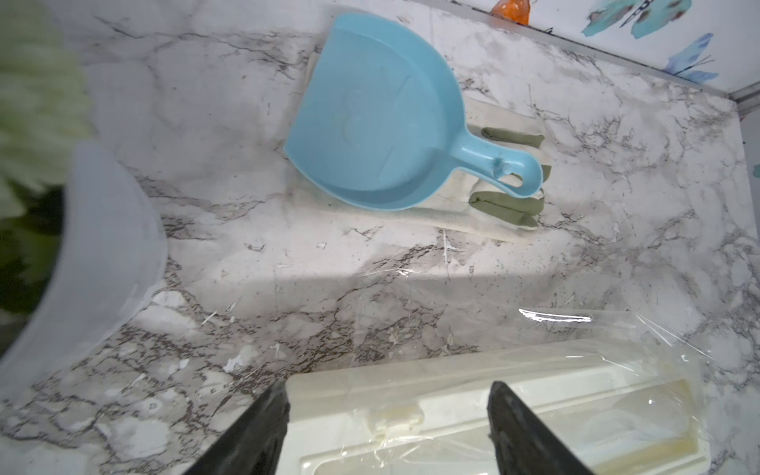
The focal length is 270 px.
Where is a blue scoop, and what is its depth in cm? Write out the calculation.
Position in the image: (381, 139)
Edge pixels: (307, 86), (542, 182)
Span in pixels = √((542 - 307)² + (182 - 86)²) = 254 px
Actual span ≈ 20.6 cm
Depth = focal length × actual span / span in pixels = 270 × 20.6 / 254 = 21.9 cm
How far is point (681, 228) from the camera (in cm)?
37.9
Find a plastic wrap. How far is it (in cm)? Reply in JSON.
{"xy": [600, 370], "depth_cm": 19.9}
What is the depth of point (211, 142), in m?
0.20
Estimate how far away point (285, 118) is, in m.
0.21
